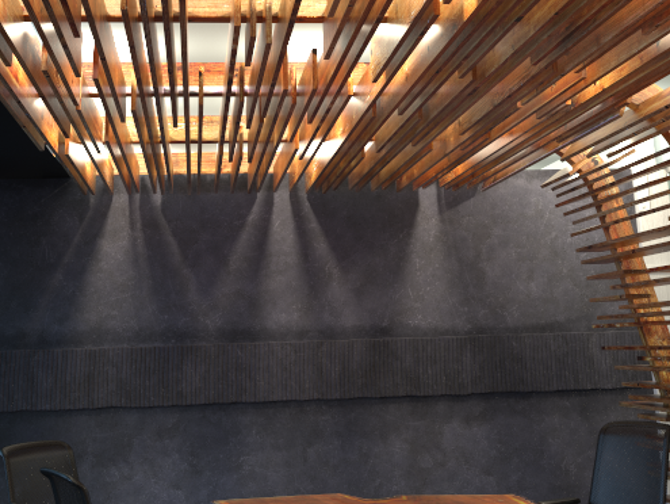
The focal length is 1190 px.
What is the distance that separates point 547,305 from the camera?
1025 cm

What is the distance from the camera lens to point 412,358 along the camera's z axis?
10.1 m

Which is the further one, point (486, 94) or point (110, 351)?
point (110, 351)

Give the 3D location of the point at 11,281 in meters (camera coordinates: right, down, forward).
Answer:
(-2.56, 0.21, 9.78)

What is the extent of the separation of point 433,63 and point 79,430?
5.52 metres

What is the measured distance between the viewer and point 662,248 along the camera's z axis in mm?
7486

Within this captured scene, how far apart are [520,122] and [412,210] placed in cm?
326

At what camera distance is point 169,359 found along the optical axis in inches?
388

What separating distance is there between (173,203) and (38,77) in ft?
14.4

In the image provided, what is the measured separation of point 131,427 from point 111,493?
1.60 feet

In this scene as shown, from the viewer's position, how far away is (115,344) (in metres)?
9.83

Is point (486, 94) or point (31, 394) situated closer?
point (486, 94)

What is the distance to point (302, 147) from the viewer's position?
25.9 ft

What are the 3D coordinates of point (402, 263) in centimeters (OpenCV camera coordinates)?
(56, 8, 1014)

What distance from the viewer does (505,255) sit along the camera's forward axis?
10.2 m

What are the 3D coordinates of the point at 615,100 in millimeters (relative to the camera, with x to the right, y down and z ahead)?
(1534, -808, 6471)

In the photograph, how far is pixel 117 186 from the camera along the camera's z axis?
32.5 ft

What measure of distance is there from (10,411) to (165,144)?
325 cm

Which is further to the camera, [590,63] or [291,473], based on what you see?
[291,473]

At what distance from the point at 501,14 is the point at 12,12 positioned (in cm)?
196

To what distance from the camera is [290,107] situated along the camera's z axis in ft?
20.8

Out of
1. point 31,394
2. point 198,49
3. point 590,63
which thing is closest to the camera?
point 590,63

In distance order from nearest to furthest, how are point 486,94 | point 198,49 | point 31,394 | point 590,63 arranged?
point 590,63 → point 486,94 → point 198,49 → point 31,394
